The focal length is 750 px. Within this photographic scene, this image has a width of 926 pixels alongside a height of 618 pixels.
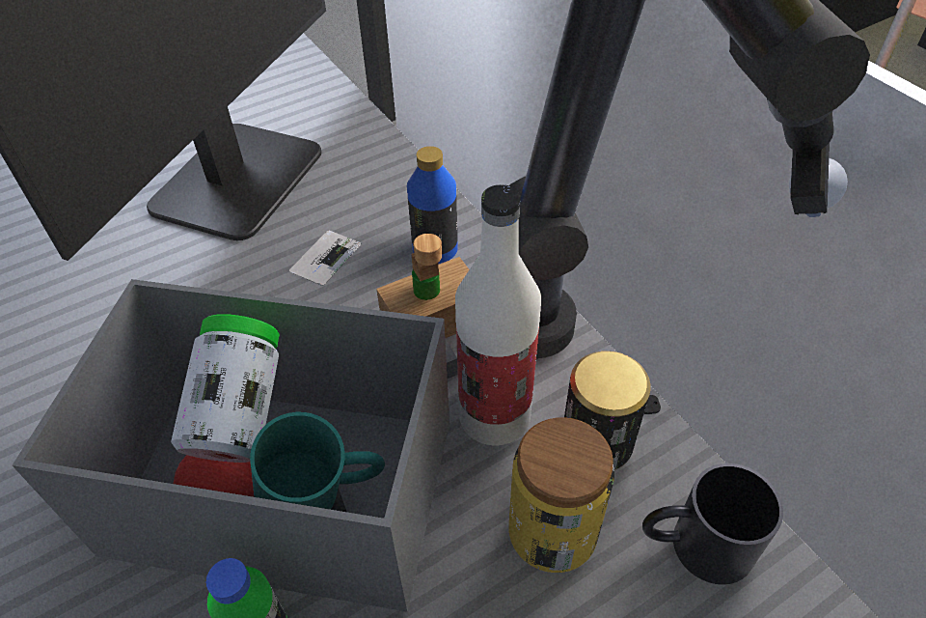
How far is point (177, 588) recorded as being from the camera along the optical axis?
2.253ft

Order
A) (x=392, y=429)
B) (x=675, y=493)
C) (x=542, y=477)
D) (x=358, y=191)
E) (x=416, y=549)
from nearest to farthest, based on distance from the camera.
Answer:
(x=542, y=477)
(x=416, y=549)
(x=675, y=493)
(x=392, y=429)
(x=358, y=191)

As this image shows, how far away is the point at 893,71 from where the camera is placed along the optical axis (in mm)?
2776

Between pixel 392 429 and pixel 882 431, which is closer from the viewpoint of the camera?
pixel 392 429

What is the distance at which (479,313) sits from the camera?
2.092ft

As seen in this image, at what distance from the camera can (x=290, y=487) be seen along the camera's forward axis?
662 mm

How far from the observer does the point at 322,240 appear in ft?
3.232

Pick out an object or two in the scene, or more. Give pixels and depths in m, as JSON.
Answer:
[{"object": "bottle", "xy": [497, 327], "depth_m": 0.639}, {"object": "cylinder", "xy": [427, 249], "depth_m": 0.794}]

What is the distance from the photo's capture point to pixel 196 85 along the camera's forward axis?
0.926 meters

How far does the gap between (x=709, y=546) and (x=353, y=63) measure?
2587 millimetres

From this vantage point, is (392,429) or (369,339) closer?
(369,339)

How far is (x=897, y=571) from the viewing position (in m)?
1.020

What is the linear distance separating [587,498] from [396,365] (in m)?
0.232

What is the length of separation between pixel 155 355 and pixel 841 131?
0.757 m

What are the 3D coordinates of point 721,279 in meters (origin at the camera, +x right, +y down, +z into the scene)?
(0.370, -0.042, 1.081)

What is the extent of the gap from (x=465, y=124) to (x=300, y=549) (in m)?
1.133

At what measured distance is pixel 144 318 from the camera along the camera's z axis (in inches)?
28.67

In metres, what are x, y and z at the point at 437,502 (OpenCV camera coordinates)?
(-0.025, 0.190, 0.739)
